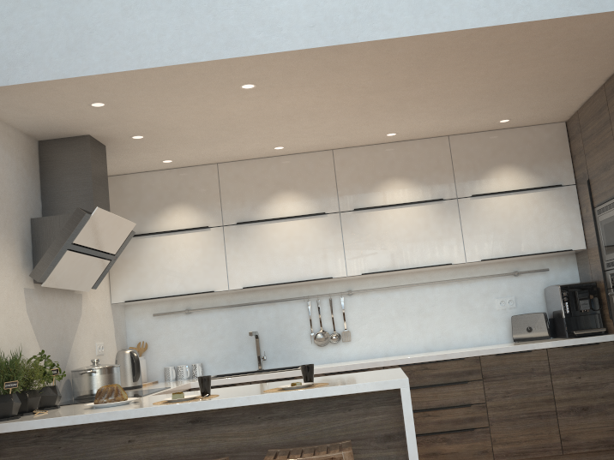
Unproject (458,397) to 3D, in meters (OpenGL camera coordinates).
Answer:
(1.01, -1.12, -5.05)

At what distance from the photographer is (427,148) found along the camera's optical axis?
554 centimetres

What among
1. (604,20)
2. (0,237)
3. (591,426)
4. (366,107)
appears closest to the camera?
(604,20)

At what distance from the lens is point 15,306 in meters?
4.07

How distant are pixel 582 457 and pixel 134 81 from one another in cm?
368

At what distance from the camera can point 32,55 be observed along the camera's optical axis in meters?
3.64

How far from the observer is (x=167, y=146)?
5048 millimetres

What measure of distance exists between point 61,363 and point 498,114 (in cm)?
321

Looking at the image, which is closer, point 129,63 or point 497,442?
point 129,63

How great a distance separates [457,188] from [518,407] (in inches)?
62.3

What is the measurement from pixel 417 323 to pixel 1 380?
3.09 metres

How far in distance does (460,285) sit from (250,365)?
1692 millimetres

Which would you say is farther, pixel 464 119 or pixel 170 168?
pixel 170 168

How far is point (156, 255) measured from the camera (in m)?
5.60

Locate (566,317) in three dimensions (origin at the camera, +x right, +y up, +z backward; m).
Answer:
(1.78, -0.60, -5.18)

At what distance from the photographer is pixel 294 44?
355 cm

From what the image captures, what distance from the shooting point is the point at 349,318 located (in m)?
5.75

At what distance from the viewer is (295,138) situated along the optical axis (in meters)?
5.17

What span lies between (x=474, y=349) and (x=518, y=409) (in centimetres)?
49

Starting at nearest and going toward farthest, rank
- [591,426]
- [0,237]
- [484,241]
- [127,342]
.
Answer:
[0,237], [591,426], [484,241], [127,342]

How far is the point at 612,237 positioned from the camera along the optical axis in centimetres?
599

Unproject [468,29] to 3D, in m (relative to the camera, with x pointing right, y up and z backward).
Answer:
(0.75, 0.94, -3.50)

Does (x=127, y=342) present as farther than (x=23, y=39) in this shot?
Yes
